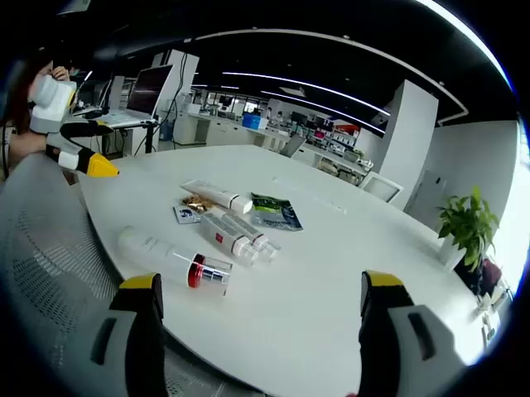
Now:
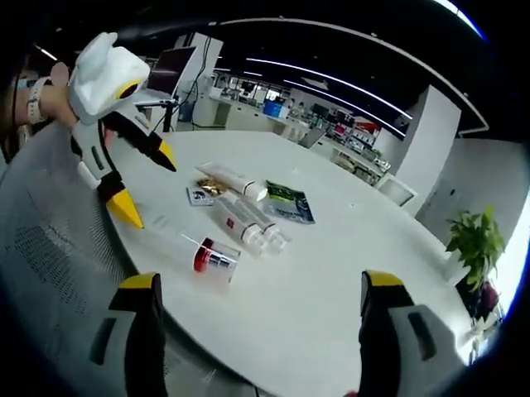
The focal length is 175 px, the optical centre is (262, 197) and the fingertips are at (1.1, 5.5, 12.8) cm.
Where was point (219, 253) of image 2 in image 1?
[211, 267]
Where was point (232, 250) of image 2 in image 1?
[223, 263]
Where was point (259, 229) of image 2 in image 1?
[248, 241]
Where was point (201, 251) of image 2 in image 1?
[194, 267]
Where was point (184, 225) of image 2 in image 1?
[173, 244]
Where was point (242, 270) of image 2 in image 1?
[235, 282]
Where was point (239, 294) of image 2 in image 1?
[235, 304]
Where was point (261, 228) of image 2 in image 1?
[250, 239]
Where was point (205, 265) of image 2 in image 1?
[199, 280]
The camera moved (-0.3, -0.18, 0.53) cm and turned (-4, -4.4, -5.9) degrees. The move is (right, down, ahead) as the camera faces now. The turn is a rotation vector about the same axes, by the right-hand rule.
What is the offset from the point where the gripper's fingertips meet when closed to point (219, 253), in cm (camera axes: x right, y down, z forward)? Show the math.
Match in image 1: (211, 267)
Lens distortion: small
Without the rotation = (211, 267) rotated by (4, 4.4, 5.9) degrees = (220, 247)
Parallax in y = 247 - 253 = -6 px, too small to triangulate
Depth by eye ≈ 19.4 cm
Right of the camera ≈ -5.1 cm
Down from the camera ≈ 6.6 cm
From the fingertips = (right, down, depth) - fingertips = (-5.1, 6.6, 19.4) - (1.1, 5.5, 12.8) = (-6.2, 1.1, 6.6) cm
Would closing now pinch that exact spot? no
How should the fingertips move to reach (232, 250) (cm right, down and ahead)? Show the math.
Match in image 1: (223, 263)
Lens distortion: small
Without the rotation = (223, 263) rotated by (4, 4.4, 5.9) degrees = (232, 245)
Parallax in y = 245 - 250 = -5 px, too small to triangulate
Depth by eye ≈ 20.8 cm
Right of the camera ≈ -3.7 cm
Down from the camera ≈ 6.5 cm
From the fingertips = (right, down, depth) - fingertips = (-3.7, 6.5, 20.8) - (1.1, 5.5, 12.8) = (-4.8, 1.0, 8.0) cm
Would closing now pinch that exact spot? no
